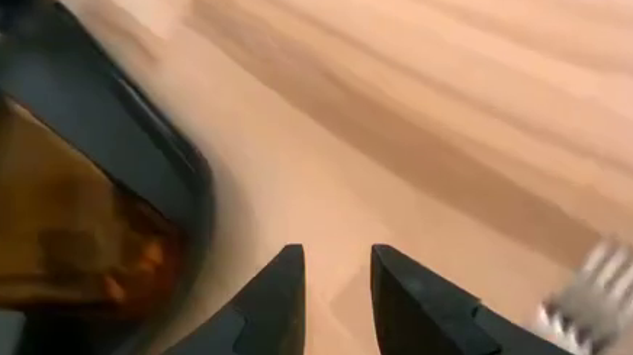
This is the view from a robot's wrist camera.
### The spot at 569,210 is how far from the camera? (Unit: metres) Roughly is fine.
0.18 metres.

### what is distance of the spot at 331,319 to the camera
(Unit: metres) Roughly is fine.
0.21 metres.

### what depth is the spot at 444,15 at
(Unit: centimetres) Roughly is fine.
25 centimetres.

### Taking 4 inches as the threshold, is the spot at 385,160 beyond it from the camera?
Yes.

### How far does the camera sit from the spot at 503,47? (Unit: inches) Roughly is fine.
9 inches.

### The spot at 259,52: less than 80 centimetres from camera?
Yes.

